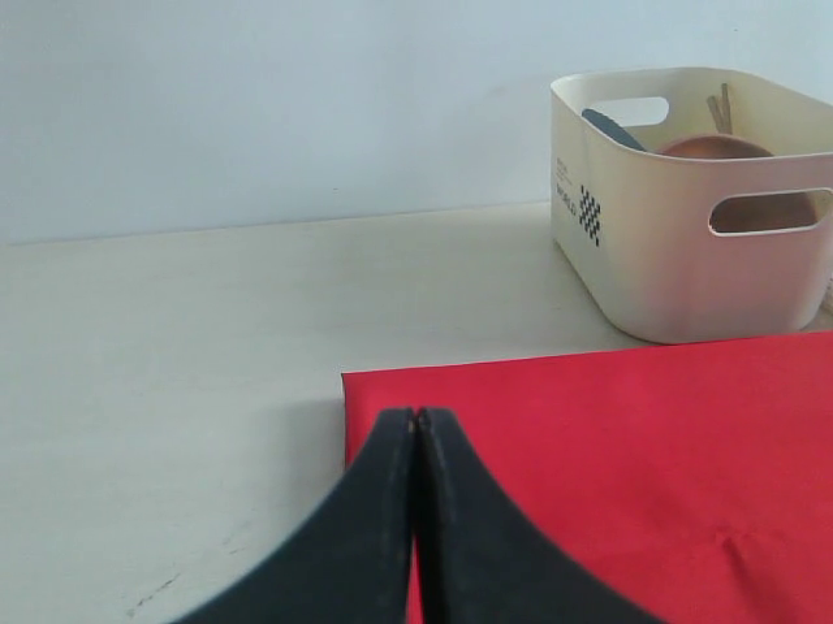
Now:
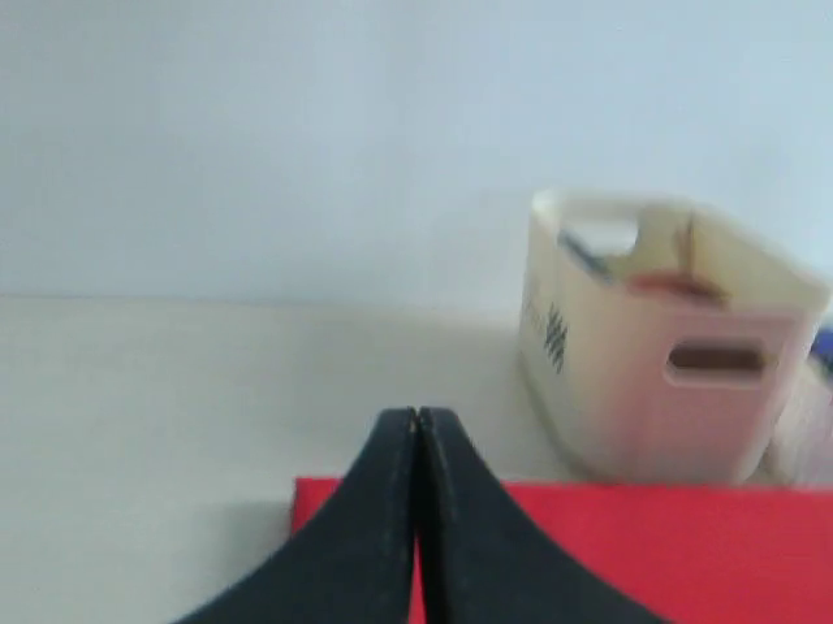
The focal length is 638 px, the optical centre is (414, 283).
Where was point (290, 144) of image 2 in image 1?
[289, 55]
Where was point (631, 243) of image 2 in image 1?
[663, 117]
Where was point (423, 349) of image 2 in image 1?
[454, 252]
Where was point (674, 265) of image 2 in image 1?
[712, 129]
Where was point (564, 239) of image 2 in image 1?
[589, 120]
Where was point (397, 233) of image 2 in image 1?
[413, 136]
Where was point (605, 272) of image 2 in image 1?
[635, 143]
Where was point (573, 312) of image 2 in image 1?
[604, 191]
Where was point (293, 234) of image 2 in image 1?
[307, 151]
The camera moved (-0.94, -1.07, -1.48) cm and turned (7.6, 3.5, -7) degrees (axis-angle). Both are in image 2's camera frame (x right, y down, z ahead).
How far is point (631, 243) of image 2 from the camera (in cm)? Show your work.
In image 1: (663, 117)
Lens distortion: small
Corrected for the turn = (663, 117) rotated by (-7.6, -3.5, 7) degrees = (627, 235)
Shift in y = 235 - 243 = -8 px, too small to triangulate
Estimated depth ≈ 70.3 cm
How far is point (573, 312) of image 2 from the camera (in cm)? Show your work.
In image 1: (604, 191)
Lens distortion: small
Corrected for the turn = (604, 191) rotated by (-7.6, -3.5, 7) degrees = (565, 298)
Shift in y = 298 - 312 = -14 px
Pixels from centre = 298 - 283 = 15 px
Depth = (focal length × move down - pixels from centre × move ahead) / shift = (638 × (-1.07) - 15 × (-1.48)) / (-14) = (-682.66 - (-22.2)) / (-14) = -660.46 / (-14) = 47.2 cm
